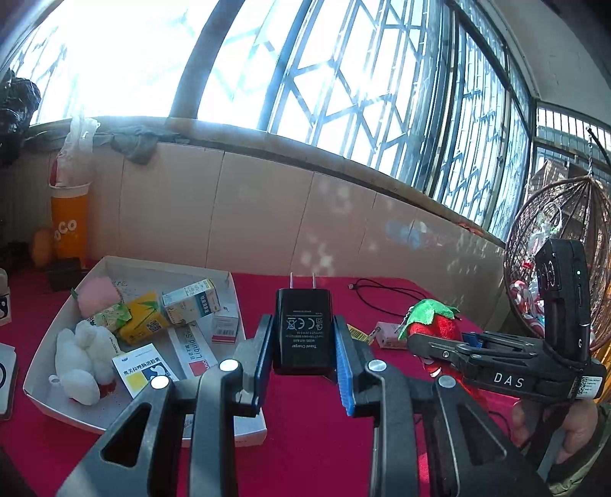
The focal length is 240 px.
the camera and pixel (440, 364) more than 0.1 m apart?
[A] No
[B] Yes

[B] Yes

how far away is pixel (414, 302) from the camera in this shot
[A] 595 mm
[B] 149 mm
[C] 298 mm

[A] 595 mm

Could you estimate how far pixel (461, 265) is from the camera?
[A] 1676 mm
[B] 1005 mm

[B] 1005 mm

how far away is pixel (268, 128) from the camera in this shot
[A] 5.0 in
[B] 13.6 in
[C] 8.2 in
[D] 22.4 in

[D] 22.4 in

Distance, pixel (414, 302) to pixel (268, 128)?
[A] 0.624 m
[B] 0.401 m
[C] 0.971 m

[A] 0.624 m

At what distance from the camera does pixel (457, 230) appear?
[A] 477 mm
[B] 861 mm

[B] 861 mm

